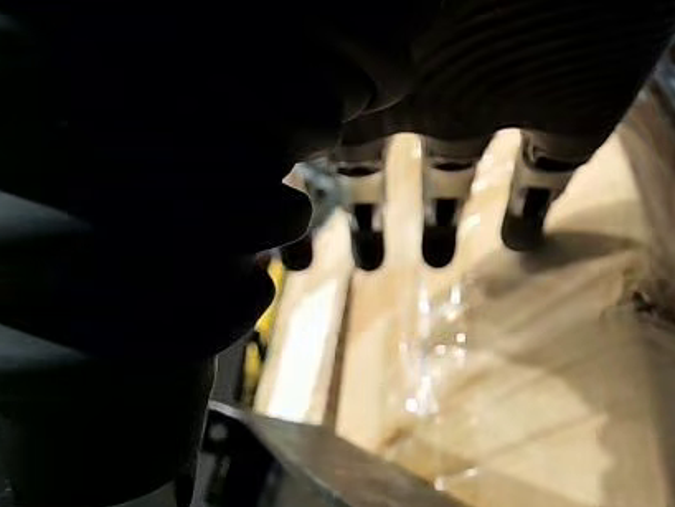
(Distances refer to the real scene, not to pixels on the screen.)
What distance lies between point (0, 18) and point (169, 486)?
65 mm

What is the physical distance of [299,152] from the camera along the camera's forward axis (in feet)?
0.213

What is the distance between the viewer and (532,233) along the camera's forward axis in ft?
0.468

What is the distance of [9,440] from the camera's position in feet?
0.206

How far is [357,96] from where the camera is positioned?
64 mm

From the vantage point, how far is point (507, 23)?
7.2 centimetres

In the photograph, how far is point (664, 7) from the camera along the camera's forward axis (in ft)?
0.234

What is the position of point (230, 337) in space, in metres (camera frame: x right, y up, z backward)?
(-0.015, -0.012, -0.069)

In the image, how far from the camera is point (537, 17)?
0.233ft

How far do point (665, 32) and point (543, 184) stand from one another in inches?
2.13

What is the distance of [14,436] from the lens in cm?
6.3

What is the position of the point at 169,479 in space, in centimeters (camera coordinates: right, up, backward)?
(-2.7, -3.6, -7.7)

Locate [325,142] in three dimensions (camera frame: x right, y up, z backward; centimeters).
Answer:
(-0.1, 1.4, -6.7)

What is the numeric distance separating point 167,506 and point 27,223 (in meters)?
0.052

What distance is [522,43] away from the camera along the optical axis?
75mm
